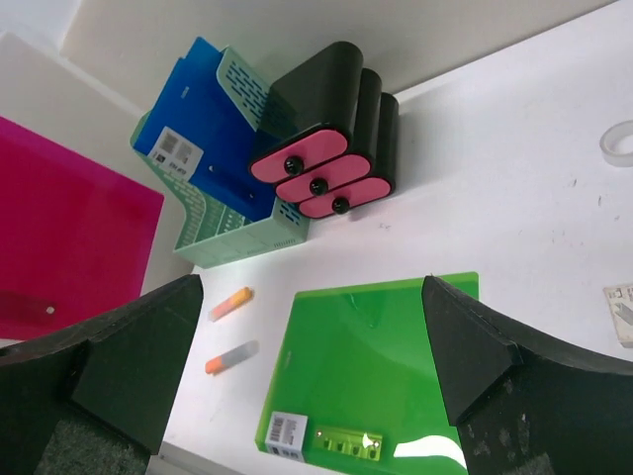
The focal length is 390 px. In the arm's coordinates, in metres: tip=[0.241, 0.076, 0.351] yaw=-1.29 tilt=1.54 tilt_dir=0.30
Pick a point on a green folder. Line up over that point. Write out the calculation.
Green folder: pixel (354, 370)
Going straight down, the gripper lands at: (550, 432)
Offset right in the picture ≈ -0.214 m
Offset up in the picture ≈ 0.102 m
Picture right, in the arm's axes = (cos(yaw), sin(yaw)) = (cos(-1.29), sin(-1.29)) = (0.277, -0.961)
Picture up, in the arm's axes = (-sin(yaw), cos(yaw)) = (0.961, 0.277)
Move = offset right × picture right + offset up × picture up = -0.214 × (0.277, -0.961) + 0.102 × (0.961, 0.277) = (0.039, 0.234) m
New position = tip + move = (0.241, 0.076) + (0.039, 0.234) = (0.280, 0.310) m
Length of the move = √(0.039² + 0.234²) = 0.237 m
Lined up before the move (within 0.02 m)? 0.237 ≥ 0.02, so no
